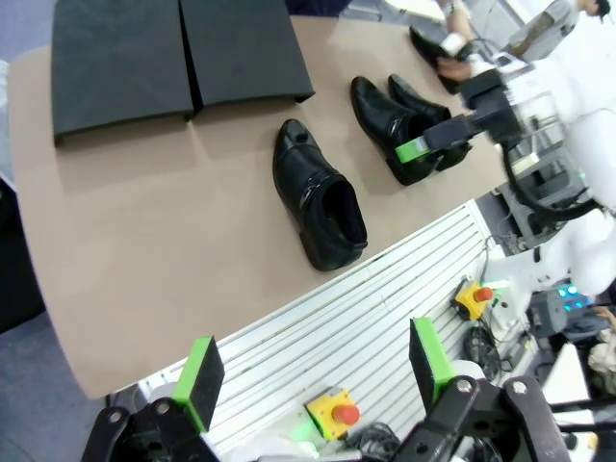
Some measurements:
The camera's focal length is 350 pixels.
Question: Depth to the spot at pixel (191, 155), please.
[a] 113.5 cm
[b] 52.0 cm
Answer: [b] 52.0 cm

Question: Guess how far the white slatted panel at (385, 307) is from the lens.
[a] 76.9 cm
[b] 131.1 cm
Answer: [a] 76.9 cm

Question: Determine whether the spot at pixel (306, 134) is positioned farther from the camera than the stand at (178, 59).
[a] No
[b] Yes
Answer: [b] Yes

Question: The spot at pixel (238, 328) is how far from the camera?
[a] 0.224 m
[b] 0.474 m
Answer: [b] 0.474 m

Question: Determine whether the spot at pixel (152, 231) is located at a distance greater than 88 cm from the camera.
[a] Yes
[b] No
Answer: [b] No

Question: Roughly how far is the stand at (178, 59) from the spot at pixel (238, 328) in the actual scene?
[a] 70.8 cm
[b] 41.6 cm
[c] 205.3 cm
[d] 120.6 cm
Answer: [b] 41.6 cm

